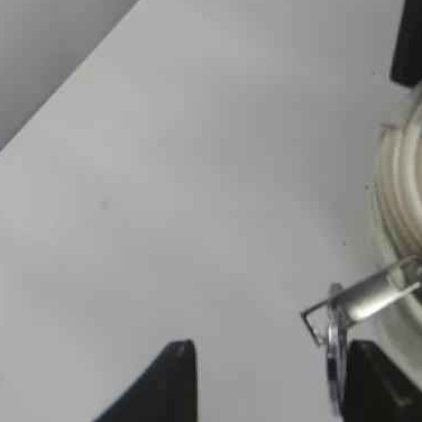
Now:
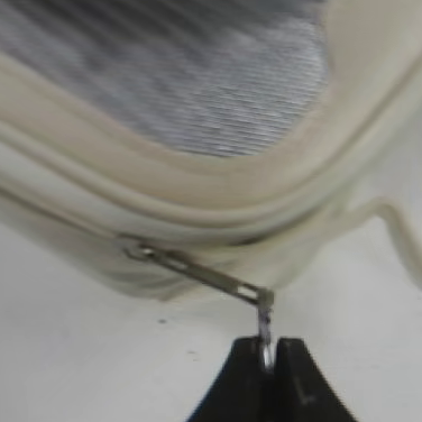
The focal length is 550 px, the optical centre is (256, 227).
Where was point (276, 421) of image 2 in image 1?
on the gripper
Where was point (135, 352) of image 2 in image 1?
out of view
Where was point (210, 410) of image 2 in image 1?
on the gripper
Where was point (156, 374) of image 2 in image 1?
out of view
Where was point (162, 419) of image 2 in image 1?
out of view
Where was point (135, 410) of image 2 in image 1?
out of view
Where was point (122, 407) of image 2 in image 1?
out of view
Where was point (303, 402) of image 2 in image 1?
on the gripper
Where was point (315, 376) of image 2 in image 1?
on the gripper
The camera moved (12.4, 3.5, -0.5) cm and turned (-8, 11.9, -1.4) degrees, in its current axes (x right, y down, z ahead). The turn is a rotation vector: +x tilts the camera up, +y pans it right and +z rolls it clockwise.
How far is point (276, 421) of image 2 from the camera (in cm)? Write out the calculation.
Match in image 1: it moves with the camera, so can't triangulate
Depth ≈ 10.3 cm
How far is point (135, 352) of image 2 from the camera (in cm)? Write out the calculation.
Match in image 1: out of view, so can't triangulate
Depth ≈ 23.7 cm
